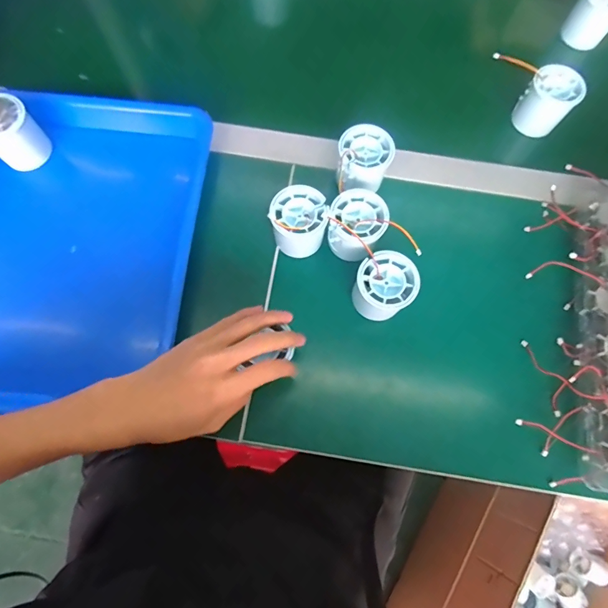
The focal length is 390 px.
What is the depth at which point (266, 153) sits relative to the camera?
0.446m

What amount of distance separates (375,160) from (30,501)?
113.0 cm

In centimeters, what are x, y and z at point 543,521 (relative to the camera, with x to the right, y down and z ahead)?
(38.6, 35.1, 63.2)

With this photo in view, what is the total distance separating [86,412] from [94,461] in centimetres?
22.0

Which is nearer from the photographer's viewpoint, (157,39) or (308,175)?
(308,175)

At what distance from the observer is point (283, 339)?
12.62 inches

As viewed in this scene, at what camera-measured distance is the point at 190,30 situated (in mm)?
889

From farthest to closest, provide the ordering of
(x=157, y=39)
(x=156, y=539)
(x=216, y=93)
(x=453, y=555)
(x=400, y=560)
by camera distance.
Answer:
1. (x=216, y=93)
2. (x=400, y=560)
3. (x=157, y=39)
4. (x=453, y=555)
5. (x=156, y=539)

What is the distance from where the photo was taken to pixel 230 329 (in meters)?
0.312

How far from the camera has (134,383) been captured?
293 mm

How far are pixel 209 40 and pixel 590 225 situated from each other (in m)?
0.927

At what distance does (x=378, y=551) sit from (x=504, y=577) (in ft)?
1.142

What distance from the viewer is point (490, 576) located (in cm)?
65.0

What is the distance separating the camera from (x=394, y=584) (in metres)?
0.938

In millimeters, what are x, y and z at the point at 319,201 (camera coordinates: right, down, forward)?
(15, -99, 381)

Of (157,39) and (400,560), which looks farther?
(400,560)

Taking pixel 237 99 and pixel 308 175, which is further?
pixel 237 99

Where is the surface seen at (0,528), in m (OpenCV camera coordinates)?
(-0.727, 0.537, 0.939)

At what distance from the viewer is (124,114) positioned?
1.417 ft

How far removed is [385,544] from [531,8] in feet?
2.368

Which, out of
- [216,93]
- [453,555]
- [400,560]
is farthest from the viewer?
[216,93]

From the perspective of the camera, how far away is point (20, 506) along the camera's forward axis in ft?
3.150

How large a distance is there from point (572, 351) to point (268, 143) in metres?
0.382
